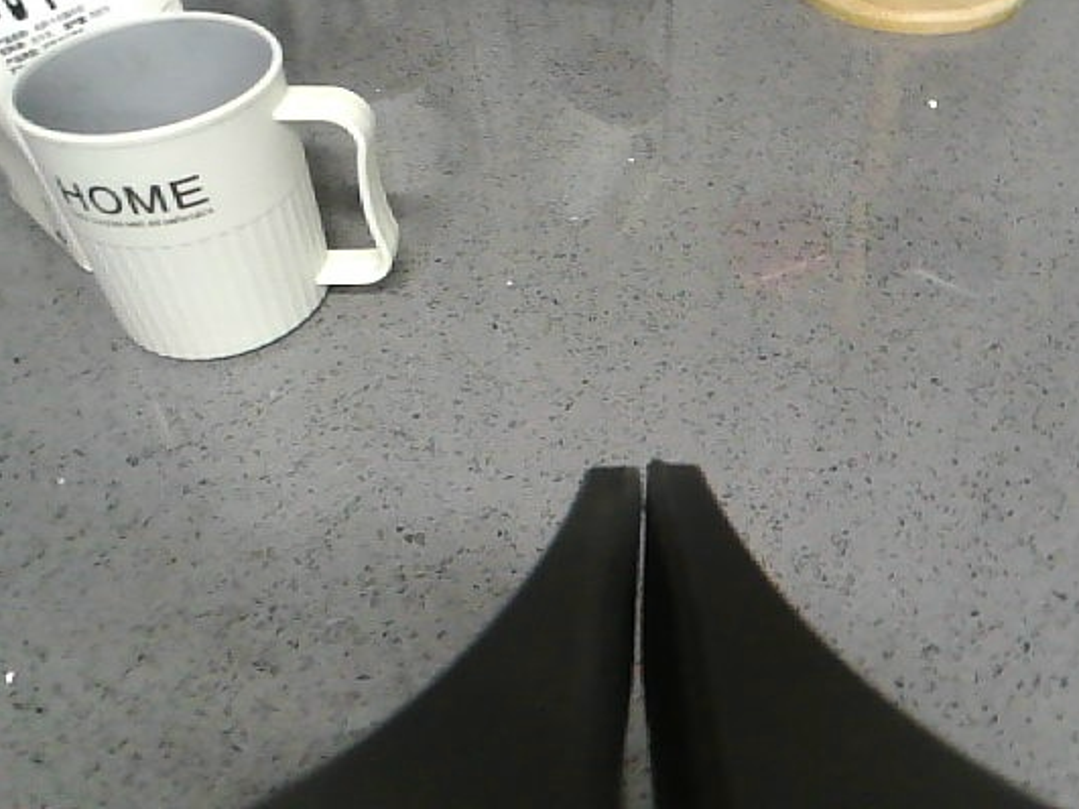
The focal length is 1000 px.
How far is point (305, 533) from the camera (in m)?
0.309
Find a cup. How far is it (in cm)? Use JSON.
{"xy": [206, 139], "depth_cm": 30.5}
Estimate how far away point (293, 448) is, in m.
0.333
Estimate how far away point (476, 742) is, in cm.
6.3
